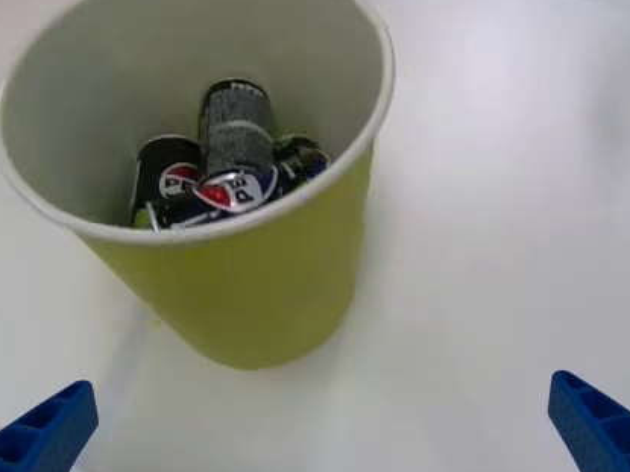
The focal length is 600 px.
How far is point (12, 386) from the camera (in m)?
0.460
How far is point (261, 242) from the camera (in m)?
0.264
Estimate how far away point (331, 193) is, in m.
0.268
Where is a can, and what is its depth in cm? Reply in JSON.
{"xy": [233, 123], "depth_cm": 37.9}
